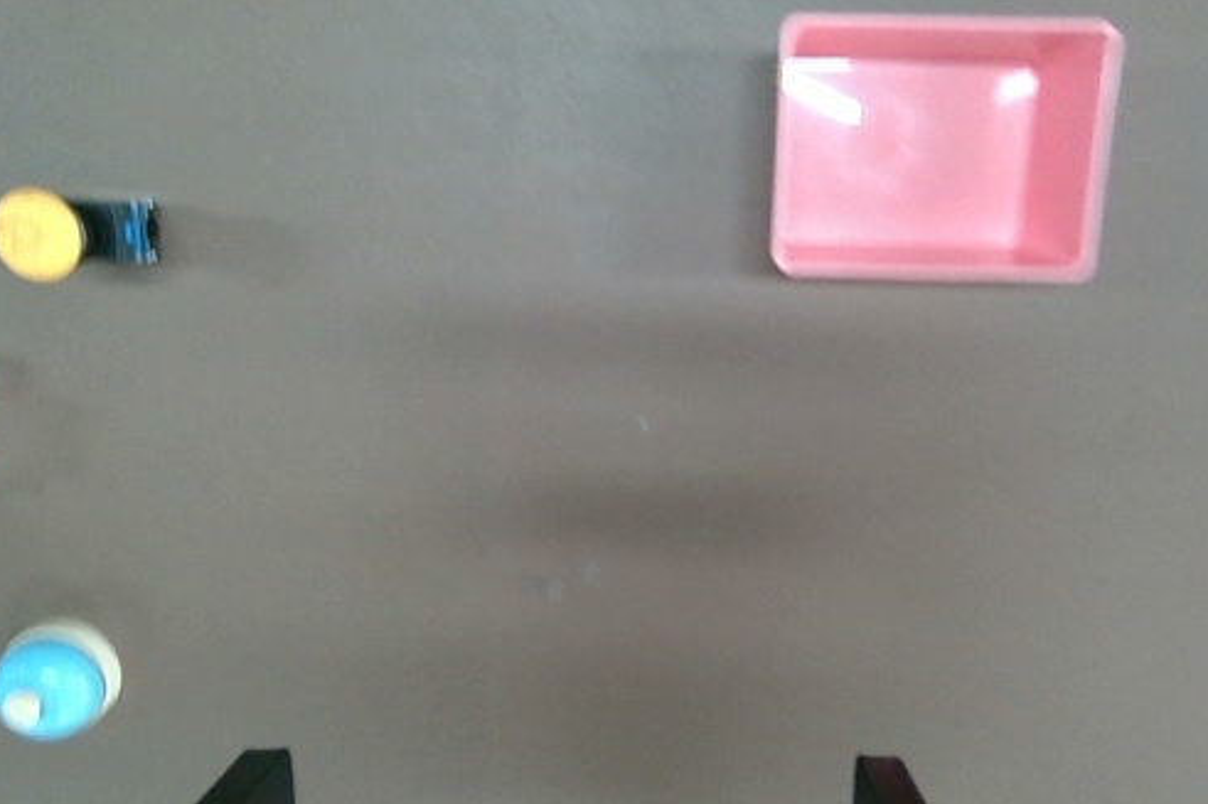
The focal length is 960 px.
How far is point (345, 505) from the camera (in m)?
0.530
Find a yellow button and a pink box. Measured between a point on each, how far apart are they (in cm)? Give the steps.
Yellow button: at (35, 232), depth: about 41.7 cm
Pink box: at (943, 141), depth: about 48.0 cm
Gap across the image: about 42.4 cm
Depth gap = 48.0 - 41.7 = 6.3 cm
Distance = sqrt(gap across the image^2 + depth gap^2) = sqrt(42.4^2 + 6.3^2) = 42.9 cm
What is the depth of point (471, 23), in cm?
46.8
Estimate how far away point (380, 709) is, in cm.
56.2
